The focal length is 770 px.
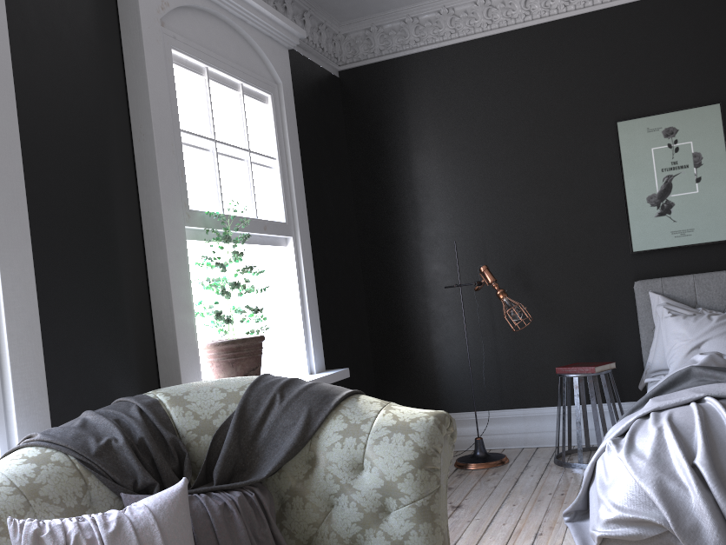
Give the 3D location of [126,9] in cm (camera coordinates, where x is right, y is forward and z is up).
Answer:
(-124, 406, 137)

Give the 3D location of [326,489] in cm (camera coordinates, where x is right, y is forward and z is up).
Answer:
(-13, 271, -77)

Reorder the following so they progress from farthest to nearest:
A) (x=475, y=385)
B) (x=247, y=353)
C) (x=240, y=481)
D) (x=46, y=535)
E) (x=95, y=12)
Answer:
1. (x=475, y=385)
2. (x=247, y=353)
3. (x=95, y=12)
4. (x=240, y=481)
5. (x=46, y=535)

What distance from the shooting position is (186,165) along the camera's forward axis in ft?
14.3

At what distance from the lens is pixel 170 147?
413cm

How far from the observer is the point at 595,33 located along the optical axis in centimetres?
634

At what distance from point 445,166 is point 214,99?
262 cm

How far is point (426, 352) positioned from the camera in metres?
6.83

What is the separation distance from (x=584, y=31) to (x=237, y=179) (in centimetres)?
331

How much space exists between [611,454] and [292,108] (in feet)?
10.9

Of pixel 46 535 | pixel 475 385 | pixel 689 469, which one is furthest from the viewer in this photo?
pixel 475 385

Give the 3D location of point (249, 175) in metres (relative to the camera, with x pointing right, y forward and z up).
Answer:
(-0.74, 5.05, 0.64)

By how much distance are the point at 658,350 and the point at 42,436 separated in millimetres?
4656

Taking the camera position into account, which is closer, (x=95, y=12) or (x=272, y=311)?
(x=95, y=12)

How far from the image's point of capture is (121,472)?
2521mm

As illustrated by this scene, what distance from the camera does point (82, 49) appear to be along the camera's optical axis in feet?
12.4

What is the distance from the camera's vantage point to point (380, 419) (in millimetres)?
2761

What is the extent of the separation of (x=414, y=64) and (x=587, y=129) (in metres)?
1.62

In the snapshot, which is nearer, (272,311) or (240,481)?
(240,481)

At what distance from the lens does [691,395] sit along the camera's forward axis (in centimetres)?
389

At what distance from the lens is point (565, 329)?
6420 millimetres

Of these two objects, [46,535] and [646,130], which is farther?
[646,130]

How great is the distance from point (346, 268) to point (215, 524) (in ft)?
14.2
